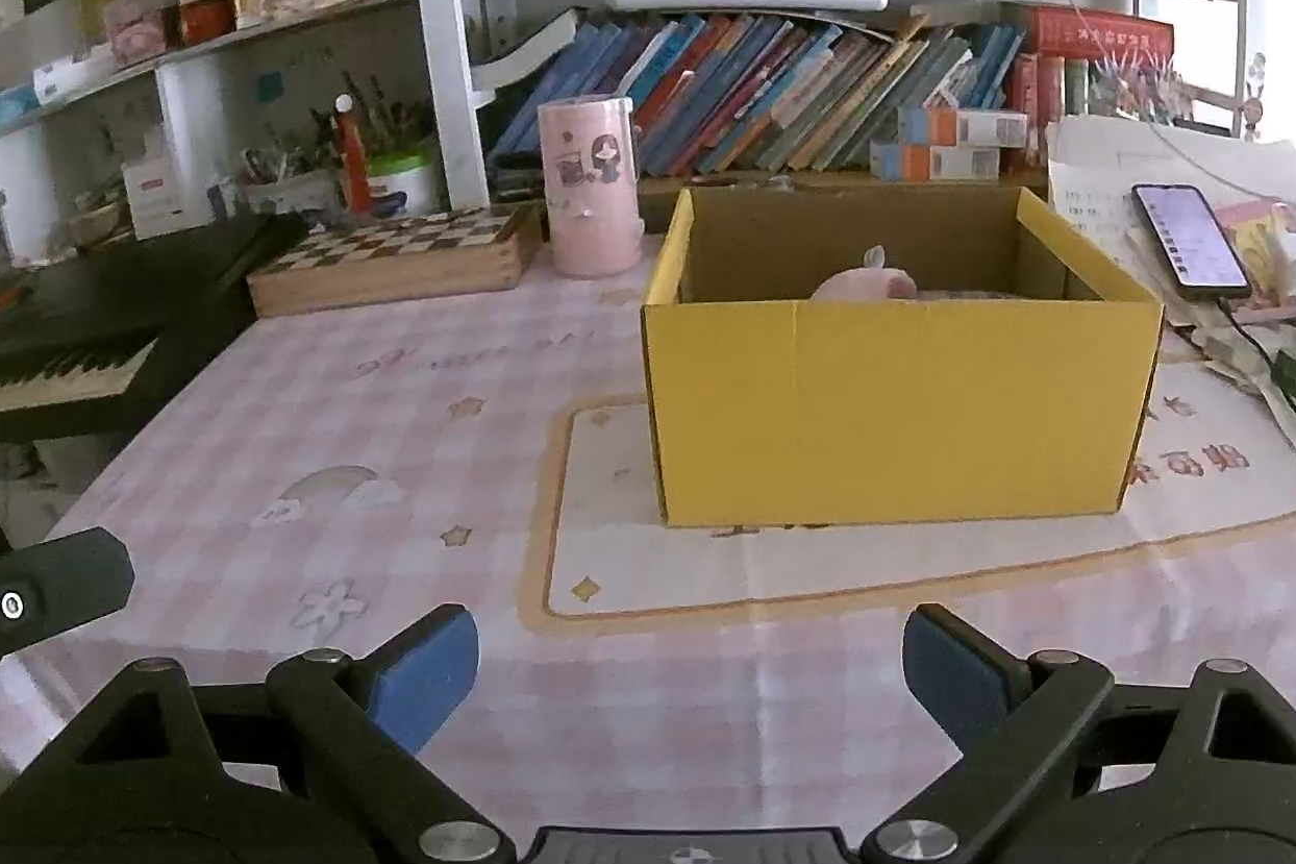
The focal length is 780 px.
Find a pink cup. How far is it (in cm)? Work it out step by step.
Pixel: (588, 187)
Edge pixels: (545, 192), (636, 183)
Span in pixels = sqrt((636 - 545)**2 + (192 - 183)**2) = 91 px
Physical span ~ 8.5 cm
Depth = focal length * physical span / span in pixels = 780 * 8.5 / 91 = 72.9 cm
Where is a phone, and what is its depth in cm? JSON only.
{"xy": [1190, 241], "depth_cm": 58.2}
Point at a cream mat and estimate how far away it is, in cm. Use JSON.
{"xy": [924, 551], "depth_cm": 36.4}
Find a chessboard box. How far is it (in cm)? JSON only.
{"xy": [393, 260], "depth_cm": 69.5}
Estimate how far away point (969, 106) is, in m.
0.84
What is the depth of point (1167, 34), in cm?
78.8
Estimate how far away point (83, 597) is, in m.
0.13
